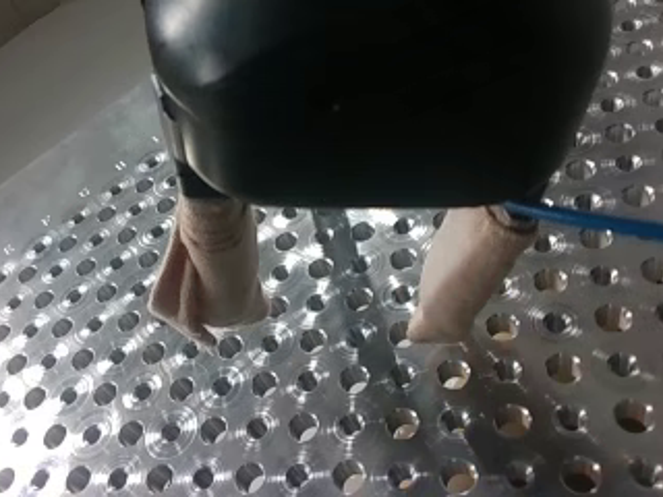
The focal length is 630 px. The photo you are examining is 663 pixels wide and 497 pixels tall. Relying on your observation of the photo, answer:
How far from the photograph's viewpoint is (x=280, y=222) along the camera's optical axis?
0.23 meters

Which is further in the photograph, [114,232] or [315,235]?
[114,232]

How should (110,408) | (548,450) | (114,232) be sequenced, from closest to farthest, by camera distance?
(548,450)
(110,408)
(114,232)

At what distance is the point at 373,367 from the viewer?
18.3 cm

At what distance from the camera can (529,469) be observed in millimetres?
153

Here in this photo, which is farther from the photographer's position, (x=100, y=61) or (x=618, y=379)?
(x=100, y=61)

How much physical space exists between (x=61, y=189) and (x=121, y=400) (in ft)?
0.42

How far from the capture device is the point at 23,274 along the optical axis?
0.840ft

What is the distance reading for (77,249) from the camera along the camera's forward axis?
10.10 inches

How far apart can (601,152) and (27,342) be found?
213 mm

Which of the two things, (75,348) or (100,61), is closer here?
(75,348)

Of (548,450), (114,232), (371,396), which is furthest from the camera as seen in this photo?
(114,232)

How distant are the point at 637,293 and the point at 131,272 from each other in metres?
0.17

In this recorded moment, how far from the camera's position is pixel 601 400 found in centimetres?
15.9

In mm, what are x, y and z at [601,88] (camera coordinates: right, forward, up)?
(95, 228, 56)

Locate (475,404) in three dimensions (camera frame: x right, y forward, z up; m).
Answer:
(0.038, 0.167, -0.041)

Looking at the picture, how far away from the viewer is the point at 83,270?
24.7 cm

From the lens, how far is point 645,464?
147mm

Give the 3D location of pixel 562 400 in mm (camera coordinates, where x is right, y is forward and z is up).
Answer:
(59, 162, -39)

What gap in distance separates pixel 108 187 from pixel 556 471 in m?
0.21

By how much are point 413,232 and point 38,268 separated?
155mm

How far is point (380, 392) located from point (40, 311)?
14.2cm

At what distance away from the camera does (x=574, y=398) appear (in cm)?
16.1
